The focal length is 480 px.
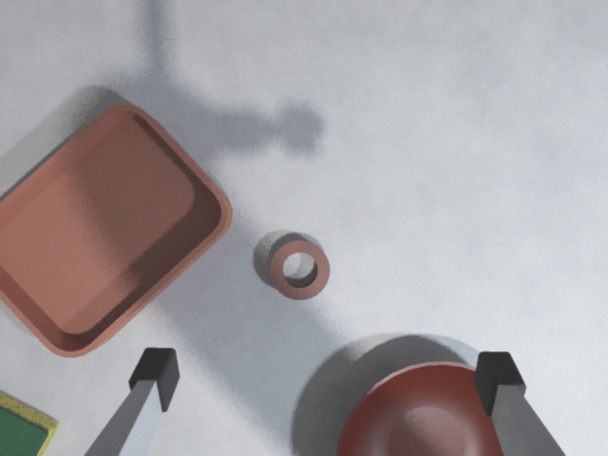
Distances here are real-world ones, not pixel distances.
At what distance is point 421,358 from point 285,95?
0.281 metres

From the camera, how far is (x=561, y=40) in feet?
1.517

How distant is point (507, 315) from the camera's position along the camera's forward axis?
45.9cm

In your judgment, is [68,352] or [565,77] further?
[565,77]

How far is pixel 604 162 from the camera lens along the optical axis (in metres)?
0.462

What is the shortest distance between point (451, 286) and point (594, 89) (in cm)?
23.7

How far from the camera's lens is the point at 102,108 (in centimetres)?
45.6

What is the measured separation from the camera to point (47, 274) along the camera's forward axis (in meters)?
0.451

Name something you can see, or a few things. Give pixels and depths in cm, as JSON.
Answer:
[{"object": "tray", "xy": [98, 231], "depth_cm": 45.2}, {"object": "bowl", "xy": [421, 415], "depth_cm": 45.3}]

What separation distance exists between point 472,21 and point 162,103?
1.001 feet

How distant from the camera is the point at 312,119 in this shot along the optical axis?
18.05 inches

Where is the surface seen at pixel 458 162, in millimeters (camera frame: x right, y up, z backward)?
(148, 62, -460)

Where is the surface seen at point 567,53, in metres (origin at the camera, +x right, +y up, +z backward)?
(0.256, 0.169, -0.462)

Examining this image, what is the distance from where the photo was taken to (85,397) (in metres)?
0.453

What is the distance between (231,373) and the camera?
1.493ft

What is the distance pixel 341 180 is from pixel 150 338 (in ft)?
0.757
